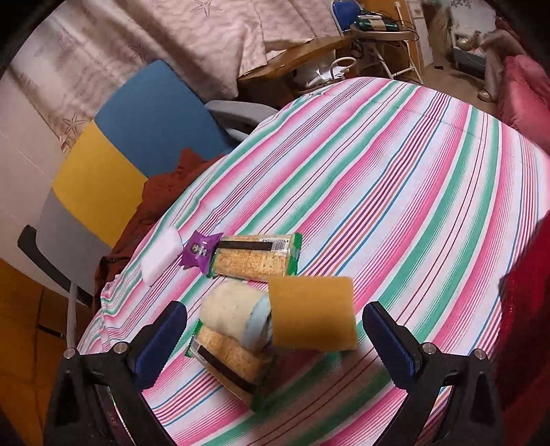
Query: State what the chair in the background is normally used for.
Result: It is normally used for sitting on.
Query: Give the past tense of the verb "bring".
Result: Brought
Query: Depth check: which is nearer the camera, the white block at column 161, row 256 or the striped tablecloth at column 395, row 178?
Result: the striped tablecloth
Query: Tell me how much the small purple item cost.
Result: Can't tell from the photo.
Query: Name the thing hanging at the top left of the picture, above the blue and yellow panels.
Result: A pale patterned curtain
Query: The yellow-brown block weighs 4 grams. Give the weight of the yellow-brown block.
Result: The yellow-brown block weighs 4 grams.
